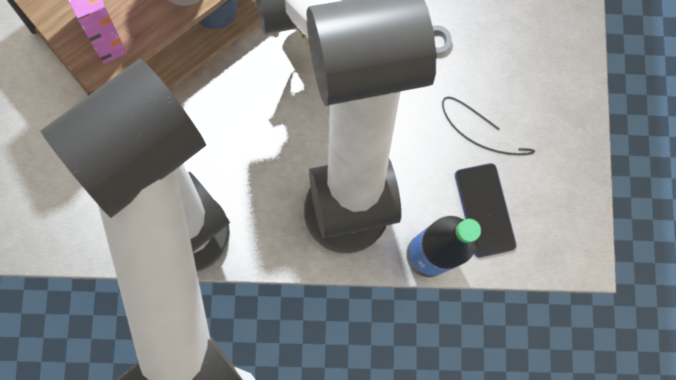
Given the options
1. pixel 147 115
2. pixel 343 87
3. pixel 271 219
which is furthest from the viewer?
pixel 271 219

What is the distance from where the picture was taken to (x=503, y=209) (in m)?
1.438

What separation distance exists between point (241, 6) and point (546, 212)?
63.9 cm

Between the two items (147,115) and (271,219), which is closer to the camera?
(147,115)

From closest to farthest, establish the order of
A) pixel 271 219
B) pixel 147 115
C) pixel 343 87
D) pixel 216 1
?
1. pixel 147 115
2. pixel 343 87
3. pixel 216 1
4. pixel 271 219

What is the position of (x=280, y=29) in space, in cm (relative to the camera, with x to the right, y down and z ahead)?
(-7.2, -20.0, 104.4)

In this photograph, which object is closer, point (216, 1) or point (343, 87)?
point (343, 87)

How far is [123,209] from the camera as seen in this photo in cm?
76.2

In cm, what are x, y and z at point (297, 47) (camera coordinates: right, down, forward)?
(-7.1, -25.1, 147.2)

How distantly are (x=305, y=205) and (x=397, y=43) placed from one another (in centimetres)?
56.2

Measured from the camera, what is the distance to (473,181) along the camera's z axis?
1.443 metres

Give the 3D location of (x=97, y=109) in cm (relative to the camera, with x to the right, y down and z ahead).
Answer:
(-20.8, -7.0, 72.8)

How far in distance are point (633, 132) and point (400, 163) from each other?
1162 mm

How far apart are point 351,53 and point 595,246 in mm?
765

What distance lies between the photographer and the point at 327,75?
86.3 cm

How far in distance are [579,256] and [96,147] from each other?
0.965 meters

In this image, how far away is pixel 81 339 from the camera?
2130mm

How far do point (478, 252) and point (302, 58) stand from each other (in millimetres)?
454

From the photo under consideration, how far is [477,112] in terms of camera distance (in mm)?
1471

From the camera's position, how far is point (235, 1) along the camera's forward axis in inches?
55.48

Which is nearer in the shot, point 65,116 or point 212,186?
point 65,116

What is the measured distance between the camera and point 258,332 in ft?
7.114

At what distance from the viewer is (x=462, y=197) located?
4.711ft
